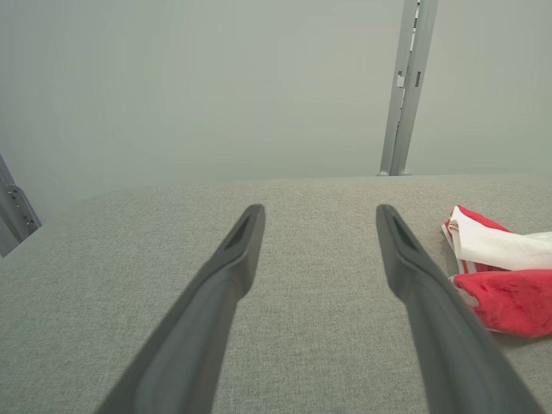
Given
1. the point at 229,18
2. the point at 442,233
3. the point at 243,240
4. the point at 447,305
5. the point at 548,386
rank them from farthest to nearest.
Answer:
the point at 229,18, the point at 442,233, the point at 548,386, the point at 243,240, the point at 447,305

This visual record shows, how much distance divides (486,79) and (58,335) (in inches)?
35.15

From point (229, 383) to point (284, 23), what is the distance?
63.8 centimetres

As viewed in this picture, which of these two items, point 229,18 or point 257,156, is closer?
point 229,18

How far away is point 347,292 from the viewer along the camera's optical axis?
0.244 meters

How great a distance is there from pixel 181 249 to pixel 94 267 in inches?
3.42

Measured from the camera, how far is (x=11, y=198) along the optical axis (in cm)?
79.3

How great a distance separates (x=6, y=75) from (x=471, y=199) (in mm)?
947

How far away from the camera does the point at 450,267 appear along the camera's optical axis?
10.08 inches

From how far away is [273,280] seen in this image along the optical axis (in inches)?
10.31

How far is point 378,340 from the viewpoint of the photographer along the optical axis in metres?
0.205

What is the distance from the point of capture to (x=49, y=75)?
63.7cm

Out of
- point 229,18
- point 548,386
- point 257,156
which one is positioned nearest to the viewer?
point 548,386

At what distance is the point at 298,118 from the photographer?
682mm

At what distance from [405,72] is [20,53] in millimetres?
847

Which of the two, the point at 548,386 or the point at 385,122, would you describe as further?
the point at 385,122

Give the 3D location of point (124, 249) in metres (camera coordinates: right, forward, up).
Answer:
(-0.163, 0.321, -0.046)

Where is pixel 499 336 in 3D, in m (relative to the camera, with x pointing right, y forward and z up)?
(0.172, 0.197, -0.100)

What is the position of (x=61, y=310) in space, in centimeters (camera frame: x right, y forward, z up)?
(-18.4, 25.8, -8.9)

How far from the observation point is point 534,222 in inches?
12.13

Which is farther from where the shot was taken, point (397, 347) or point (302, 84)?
point (302, 84)

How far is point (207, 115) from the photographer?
26.81 inches

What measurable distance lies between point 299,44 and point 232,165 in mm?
332
